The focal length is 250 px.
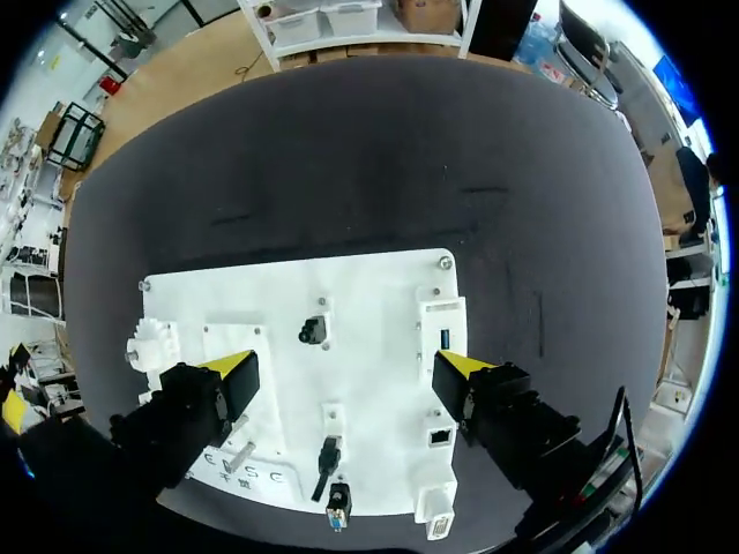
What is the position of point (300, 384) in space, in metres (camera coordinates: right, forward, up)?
(-0.041, 0.164, -0.085)

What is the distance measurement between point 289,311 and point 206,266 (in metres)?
0.092

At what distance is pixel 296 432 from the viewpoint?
0.161 meters

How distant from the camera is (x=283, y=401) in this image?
164 millimetres

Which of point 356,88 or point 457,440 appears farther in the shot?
point 356,88

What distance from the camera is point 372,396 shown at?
6.25 inches

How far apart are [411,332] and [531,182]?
17.1 cm

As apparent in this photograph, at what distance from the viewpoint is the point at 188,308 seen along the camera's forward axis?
17.7 centimetres

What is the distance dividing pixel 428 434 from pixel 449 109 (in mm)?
271

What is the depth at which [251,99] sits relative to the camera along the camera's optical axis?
19.9 centimetres

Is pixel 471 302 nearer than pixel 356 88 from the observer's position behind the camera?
Yes

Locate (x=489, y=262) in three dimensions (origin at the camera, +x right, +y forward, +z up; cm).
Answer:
(10.1, 16.7, 0.5)

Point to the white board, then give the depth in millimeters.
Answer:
[370, 290], 165 millimeters

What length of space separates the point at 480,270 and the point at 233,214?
206 millimetres

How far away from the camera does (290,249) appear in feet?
0.593

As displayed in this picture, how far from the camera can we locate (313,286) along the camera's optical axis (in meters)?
0.169

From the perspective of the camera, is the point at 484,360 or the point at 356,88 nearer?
the point at 484,360

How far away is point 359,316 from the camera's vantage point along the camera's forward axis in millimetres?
164
